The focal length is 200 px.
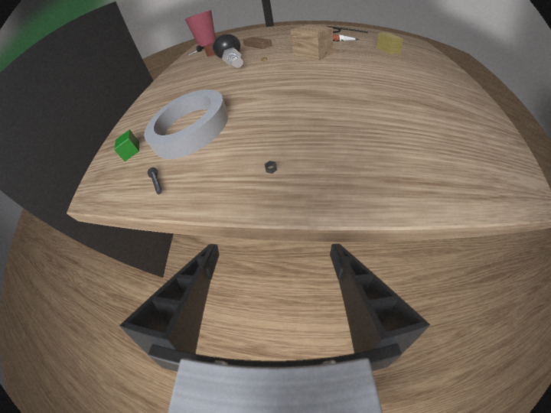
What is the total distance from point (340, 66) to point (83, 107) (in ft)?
2.280

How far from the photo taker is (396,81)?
0.235m

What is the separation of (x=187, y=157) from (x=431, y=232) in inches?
9.58

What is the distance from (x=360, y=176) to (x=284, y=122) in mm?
99

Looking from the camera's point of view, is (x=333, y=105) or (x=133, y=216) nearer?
(x=133, y=216)

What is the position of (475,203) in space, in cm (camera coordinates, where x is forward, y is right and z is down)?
(12.9, 19.3, -0.3)

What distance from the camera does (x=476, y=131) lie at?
17.3 centimetres

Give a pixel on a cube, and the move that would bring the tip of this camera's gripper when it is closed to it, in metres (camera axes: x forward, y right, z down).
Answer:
(312, 41), offset (0.133, 0.062, -0.300)

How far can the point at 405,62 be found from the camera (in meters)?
0.277

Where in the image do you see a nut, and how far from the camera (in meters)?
(269, 164), 0.173 meters

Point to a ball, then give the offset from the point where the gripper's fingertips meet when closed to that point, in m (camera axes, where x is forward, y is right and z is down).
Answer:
[225, 44], offset (0.169, -0.094, -0.333)

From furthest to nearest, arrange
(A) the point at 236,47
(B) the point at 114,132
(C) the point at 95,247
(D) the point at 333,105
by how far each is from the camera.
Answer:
(C) the point at 95,247 → (A) the point at 236,47 → (B) the point at 114,132 → (D) the point at 333,105

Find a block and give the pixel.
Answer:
(126, 145)

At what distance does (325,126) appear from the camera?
0.193 m

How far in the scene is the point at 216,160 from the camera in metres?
0.188

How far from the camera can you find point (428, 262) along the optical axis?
0.687 meters

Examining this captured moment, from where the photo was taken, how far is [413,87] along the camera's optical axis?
0.226 metres

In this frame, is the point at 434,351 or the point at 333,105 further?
the point at 434,351

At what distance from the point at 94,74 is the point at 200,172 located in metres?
0.663

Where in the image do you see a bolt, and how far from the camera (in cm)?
(153,173), 18.3 cm

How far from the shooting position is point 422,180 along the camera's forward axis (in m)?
0.149

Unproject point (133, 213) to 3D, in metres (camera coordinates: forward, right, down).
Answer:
(0.172, -0.144, 0.007)
